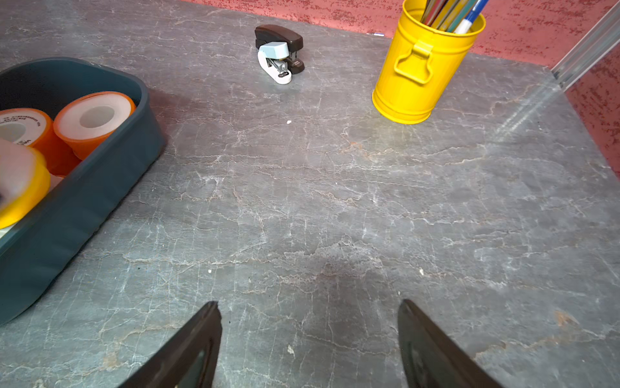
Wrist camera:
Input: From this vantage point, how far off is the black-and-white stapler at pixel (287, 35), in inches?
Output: 13.2 inches.
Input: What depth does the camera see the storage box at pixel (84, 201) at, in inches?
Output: 7.3 inches.
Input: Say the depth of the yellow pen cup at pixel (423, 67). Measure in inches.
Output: 9.9 inches.
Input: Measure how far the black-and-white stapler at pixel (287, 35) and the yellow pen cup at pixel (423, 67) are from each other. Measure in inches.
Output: 8.1 inches.
